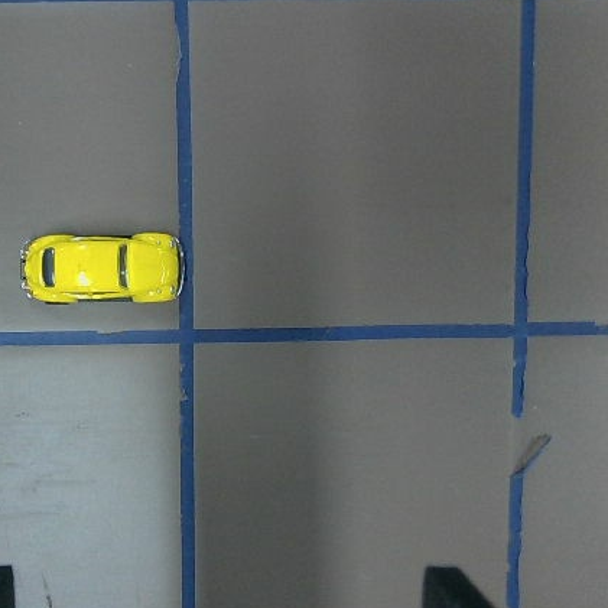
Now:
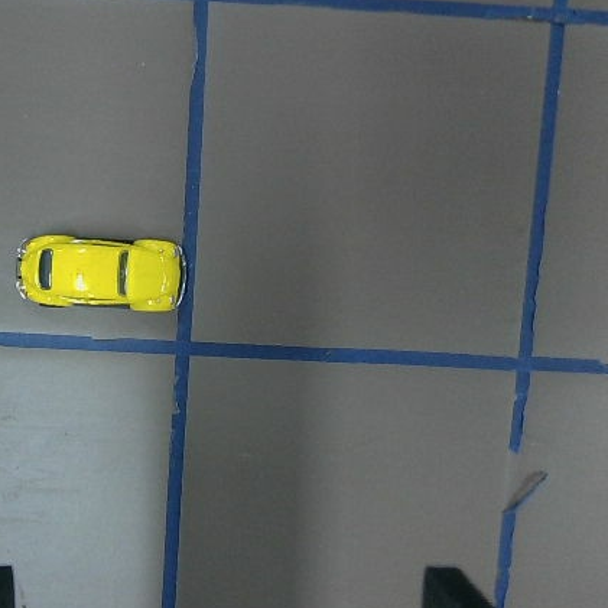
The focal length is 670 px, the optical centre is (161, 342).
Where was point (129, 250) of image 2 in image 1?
[127, 244]
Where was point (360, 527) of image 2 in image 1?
[371, 501]
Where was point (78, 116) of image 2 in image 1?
[71, 119]
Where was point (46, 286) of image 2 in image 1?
[51, 284]
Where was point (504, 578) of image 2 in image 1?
[516, 543]
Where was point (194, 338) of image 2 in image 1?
[196, 326]
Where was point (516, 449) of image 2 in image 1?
[518, 415]
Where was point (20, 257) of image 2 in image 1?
[24, 258]
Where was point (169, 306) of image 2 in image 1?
[170, 296]
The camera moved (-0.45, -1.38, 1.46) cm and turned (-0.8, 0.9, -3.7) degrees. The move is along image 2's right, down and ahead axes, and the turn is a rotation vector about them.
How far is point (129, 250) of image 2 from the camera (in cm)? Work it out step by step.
In image 1: (127, 244)
Lens distortion: small
With the camera's turn undone = (127, 244) rotated by (0.8, -0.9, 3.7) degrees = (123, 232)
Shift in y = 232 − 250 = -18 px
Pixels from centre = 232 − 342 = -110 px
Depth = (focal length × move down − pixels from centre × move ahead) ÷ shift = (670 × (-1.38) − (-110) × 1.46) ÷ (-18) = (-924.6 − (-160.6)) ÷ (-18) = -764 ÷ (-18) = 42.4 cm
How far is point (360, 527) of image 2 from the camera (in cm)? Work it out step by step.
In image 1: (371, 501)
Lens distortion: small
With the camera's turn undone = (371, 501) rotated by (0.8, -0.9, 3.7) degrees = (349, 503)
Shift in y = 503 − 527 = -24 px
Pixels from centre = 503 − 342 = 161 px
Depth = (focal length × move down − pixels from centre × move ahead) ÷ shift = (670 × (-1.38) − 161 × 1.46) ÷ (-24) = (-924.6 − 235.06) ÷ (-24) = -1159.66 ÷ (-24) = 48.3 cm
